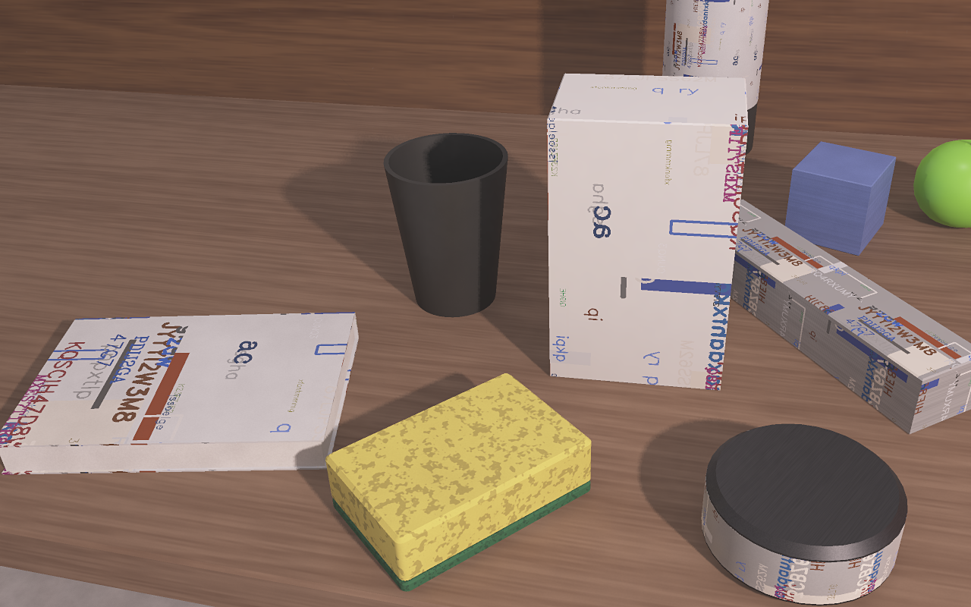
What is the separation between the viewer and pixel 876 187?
64.0cm

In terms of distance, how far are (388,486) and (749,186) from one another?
42.5 centimetres

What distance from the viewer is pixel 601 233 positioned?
1.654 ft

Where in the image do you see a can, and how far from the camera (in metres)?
(802, 514), 0.416 metres

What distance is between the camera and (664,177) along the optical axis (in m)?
0.481

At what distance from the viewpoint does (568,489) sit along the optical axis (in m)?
0.471

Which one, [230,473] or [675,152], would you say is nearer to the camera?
[675,152]

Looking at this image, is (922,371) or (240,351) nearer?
(922,371)

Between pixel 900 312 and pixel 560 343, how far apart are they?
18.5 cm

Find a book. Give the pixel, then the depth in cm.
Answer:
(186, 395), 53.0 cm

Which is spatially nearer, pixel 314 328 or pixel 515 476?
pixel 515 476

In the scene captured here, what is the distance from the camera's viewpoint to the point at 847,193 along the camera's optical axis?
0.640 meters

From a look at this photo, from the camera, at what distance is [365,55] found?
106.0 centimetres

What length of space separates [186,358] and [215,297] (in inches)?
3.86

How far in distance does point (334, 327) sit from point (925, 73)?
0.650 metres

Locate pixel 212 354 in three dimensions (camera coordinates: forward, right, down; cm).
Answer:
(56.1, -15.5, 2.9)

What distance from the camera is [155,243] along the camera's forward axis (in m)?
0.716

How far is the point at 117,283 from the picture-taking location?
2.199 feet

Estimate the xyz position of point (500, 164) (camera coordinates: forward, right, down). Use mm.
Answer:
(575, 9, -81)
